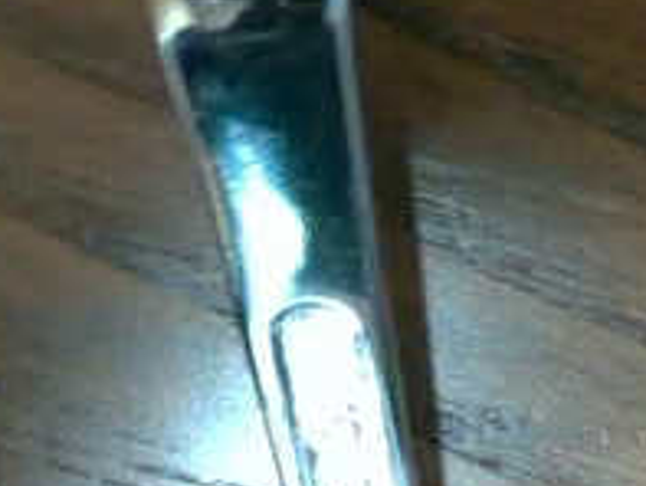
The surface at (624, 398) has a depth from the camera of 9.1 cm.
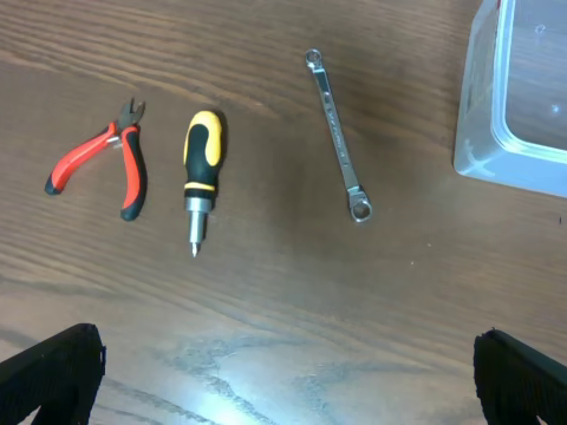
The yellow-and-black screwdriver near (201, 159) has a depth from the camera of 31.2 cm.
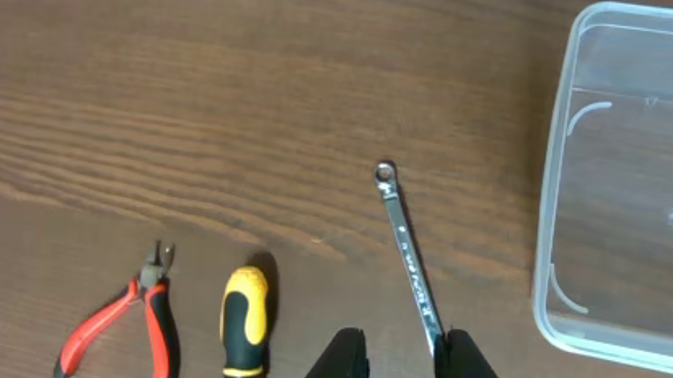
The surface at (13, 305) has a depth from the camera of 41.3 cm.
